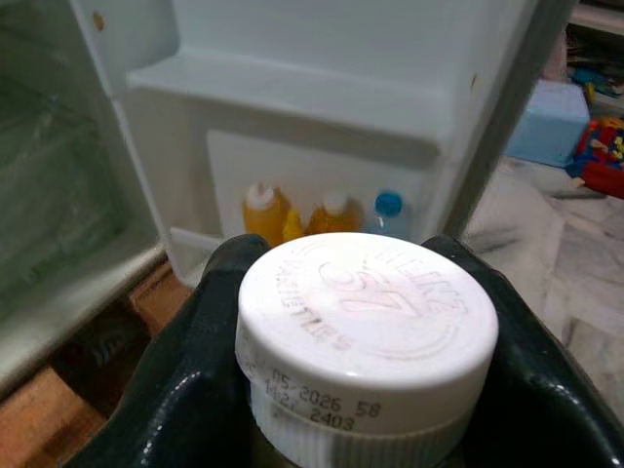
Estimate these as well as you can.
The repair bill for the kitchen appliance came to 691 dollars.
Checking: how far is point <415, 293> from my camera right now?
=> about 6.4 centimetres
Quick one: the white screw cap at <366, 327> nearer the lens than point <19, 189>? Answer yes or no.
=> yes
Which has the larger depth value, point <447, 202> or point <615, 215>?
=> point <615, 215>
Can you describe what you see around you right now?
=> I'm looking at a white-lidded container between my dark gripper fingers, in front of what looks like an open fridge door with white shelves. A few bottles stand on the lower door shelf. To the right there's a pale floor with a light blue box and some colourful items.
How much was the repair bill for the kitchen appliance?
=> The repair bill was 691 dollars.
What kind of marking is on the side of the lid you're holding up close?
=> It has dark printed characters in a dotted style, including what reads as "05 2026".
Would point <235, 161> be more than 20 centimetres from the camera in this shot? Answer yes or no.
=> yes
